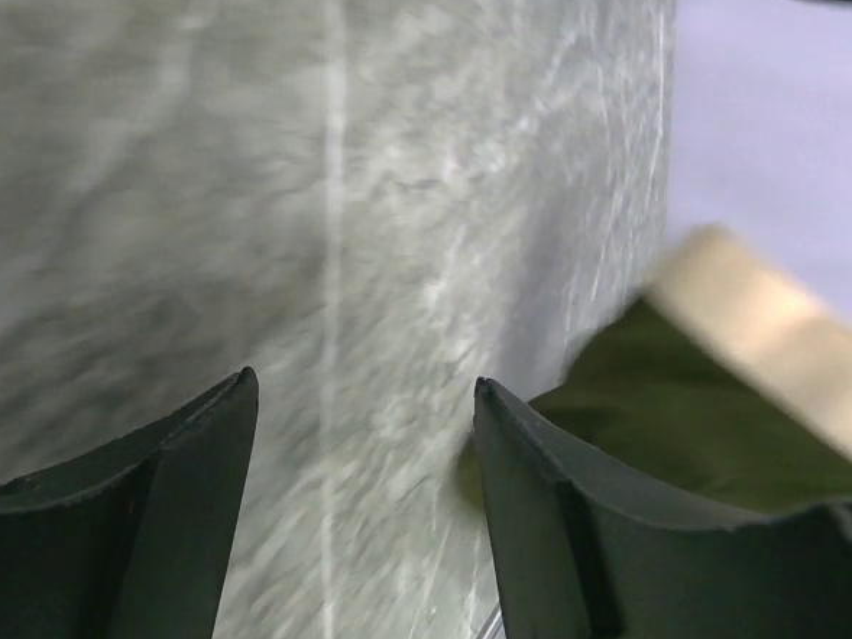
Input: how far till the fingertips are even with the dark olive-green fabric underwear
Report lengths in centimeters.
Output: about 5.3cm
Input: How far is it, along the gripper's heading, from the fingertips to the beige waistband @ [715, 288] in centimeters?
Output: about 8.0cm
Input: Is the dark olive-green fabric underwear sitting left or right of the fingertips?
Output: right
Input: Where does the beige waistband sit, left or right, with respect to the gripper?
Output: right
